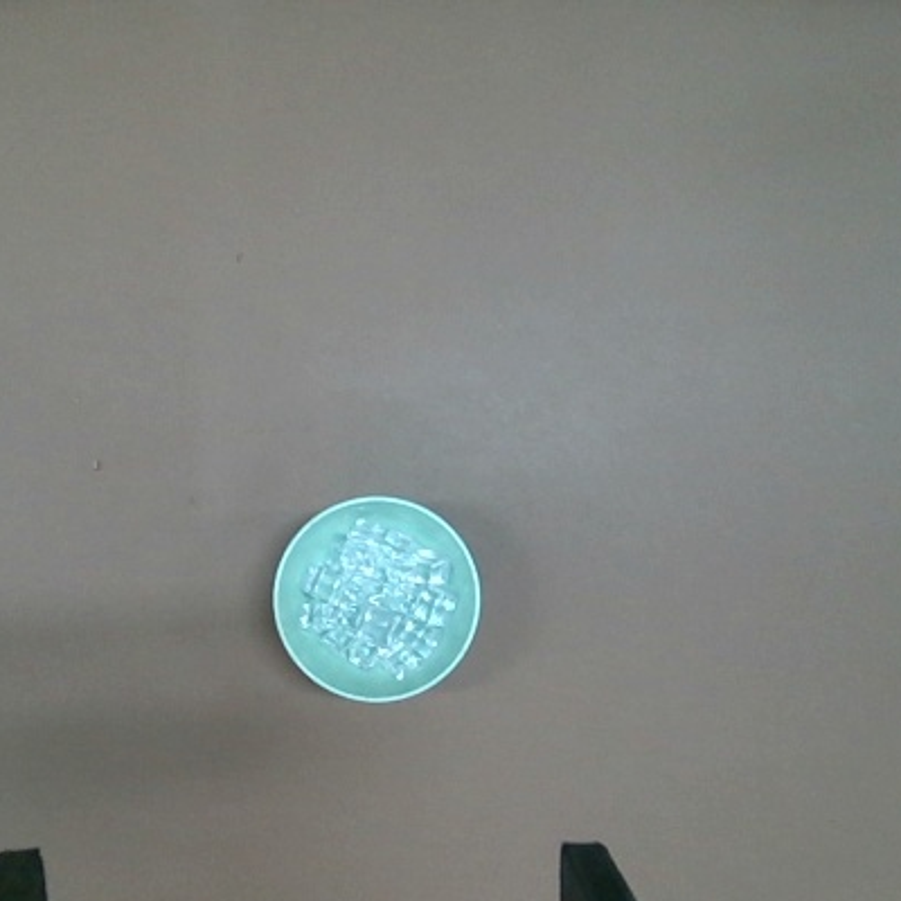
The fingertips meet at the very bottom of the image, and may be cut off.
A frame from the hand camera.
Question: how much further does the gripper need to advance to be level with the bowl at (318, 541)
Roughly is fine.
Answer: Approx. 44 centimeters.

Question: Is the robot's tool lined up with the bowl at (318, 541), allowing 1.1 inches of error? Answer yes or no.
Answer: yes

